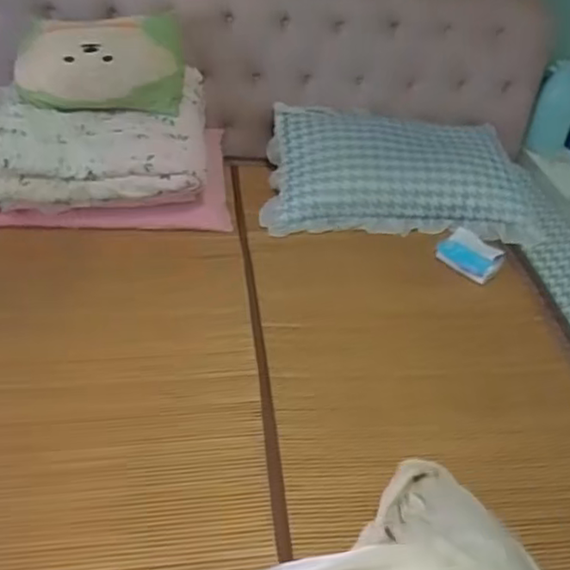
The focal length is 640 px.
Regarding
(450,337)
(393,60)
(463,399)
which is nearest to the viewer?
(463,399)

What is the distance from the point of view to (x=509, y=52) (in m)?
2.072

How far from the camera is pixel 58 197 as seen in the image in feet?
5.190

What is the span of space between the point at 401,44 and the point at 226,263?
92.3 cm

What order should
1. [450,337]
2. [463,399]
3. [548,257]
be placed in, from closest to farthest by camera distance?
[463,399] → [450,337] → [548,257]

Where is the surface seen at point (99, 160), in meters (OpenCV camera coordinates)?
(-0.455, -0.305, 1.570)

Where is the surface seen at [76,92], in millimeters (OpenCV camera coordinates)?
(-532, -490, 1626)

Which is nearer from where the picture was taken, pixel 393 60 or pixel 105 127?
pixel 105 127

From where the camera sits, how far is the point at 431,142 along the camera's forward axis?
1.912 m

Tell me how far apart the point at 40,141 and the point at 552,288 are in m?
1.358

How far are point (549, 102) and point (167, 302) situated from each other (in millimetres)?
1565

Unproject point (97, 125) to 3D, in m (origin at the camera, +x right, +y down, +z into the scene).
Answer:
(-0.473, -0.403, 1.614)

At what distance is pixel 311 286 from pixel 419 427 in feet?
1.624

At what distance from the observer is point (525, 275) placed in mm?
1737

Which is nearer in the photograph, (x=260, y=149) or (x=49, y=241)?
(x=49, y=241)

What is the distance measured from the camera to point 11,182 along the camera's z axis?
1.544 meters

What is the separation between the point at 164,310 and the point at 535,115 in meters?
1.543

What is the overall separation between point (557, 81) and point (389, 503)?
1.752 metres

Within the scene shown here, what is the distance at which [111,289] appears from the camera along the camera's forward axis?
60.59 inches

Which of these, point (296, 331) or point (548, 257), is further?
point (548, 257)

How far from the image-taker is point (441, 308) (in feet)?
5.437

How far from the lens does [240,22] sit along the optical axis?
1.877 meters

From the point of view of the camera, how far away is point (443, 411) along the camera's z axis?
1.418m
